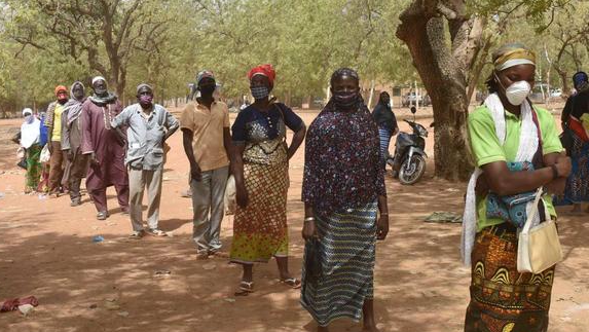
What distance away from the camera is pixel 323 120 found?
409 cm

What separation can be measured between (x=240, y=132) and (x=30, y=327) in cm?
212

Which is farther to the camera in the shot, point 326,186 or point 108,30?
point 108,30

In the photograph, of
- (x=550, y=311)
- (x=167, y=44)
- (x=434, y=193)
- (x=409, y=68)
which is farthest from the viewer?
(x=167, y=44)

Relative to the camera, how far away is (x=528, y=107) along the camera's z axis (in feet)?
9.81

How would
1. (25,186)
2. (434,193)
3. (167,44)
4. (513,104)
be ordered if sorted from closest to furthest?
(513,104)
(434,193)
(25,186)
(167,44)

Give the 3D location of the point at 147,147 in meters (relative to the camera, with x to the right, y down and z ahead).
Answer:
(-1.69, -0.21, 7.63)

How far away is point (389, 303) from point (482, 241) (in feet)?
7.37

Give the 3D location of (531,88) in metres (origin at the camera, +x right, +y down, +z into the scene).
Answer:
(1.06, -0.34, 2.94)

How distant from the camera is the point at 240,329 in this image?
463 centimetres

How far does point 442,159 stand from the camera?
39.2ft

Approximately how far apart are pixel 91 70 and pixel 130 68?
16.9 meters

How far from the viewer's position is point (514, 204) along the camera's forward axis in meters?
2.88

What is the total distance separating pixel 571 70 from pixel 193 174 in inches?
2199

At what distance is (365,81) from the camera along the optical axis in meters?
44.6

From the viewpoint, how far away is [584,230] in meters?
7.56

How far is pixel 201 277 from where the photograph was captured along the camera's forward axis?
19.7ft

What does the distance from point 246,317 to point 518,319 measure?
7.91ft

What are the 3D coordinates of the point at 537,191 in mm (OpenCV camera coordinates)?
(1068, 113, 2903)

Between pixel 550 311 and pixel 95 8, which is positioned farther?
pixel 95 8

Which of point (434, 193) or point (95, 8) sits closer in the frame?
point (434, 193)

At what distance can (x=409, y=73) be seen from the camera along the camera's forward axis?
125 feet

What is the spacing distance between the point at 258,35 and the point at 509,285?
141 feet
